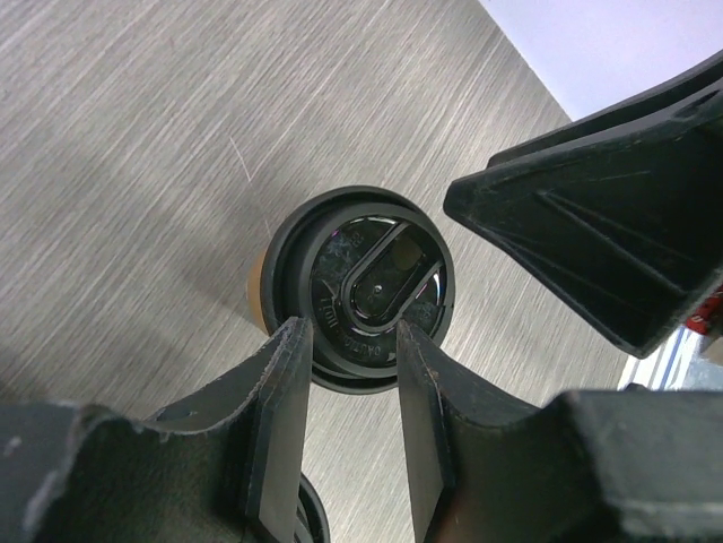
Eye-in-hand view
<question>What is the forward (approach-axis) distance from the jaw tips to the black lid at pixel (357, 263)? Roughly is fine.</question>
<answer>The black lid at pixel (357, 263): 3 cm.</answer>
